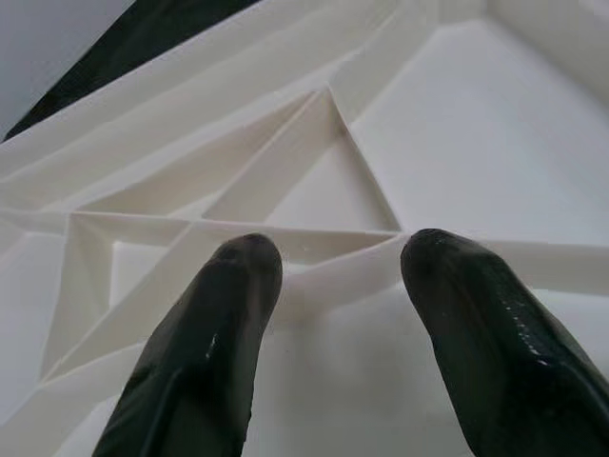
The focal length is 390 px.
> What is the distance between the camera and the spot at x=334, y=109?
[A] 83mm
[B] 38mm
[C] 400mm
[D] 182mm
D
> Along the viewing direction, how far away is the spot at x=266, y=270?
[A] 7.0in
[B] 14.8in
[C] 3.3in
C
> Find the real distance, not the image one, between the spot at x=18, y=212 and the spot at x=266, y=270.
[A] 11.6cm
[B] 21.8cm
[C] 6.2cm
B
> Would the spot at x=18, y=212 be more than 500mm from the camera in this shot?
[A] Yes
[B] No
B
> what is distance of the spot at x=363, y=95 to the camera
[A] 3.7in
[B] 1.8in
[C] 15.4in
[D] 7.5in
D
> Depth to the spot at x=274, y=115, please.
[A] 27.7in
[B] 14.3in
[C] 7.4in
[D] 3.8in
C
